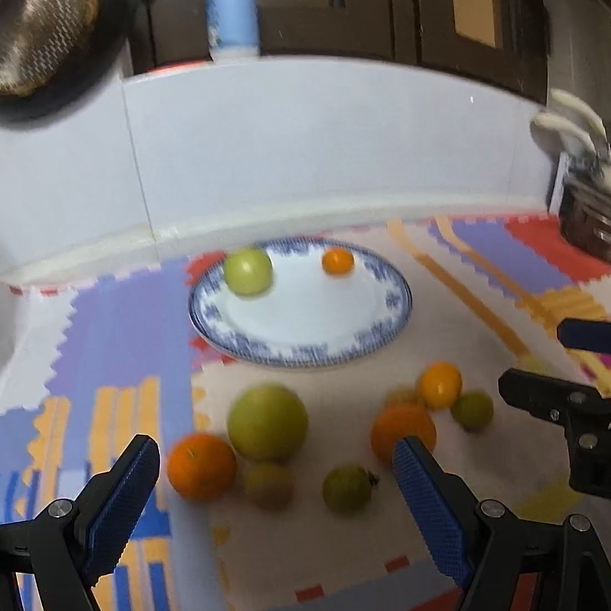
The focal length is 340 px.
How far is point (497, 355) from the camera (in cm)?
26.2
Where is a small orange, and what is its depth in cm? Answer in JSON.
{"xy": [201, 468], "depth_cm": 17.5}
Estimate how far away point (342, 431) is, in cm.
22.3
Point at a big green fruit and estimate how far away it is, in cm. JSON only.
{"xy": [266, 420], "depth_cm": 18.8}
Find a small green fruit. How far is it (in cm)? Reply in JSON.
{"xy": [349, 485], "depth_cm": 17.1}
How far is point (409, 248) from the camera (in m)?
0.411
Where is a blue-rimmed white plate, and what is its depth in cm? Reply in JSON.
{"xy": [312, 317], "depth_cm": 31.2}
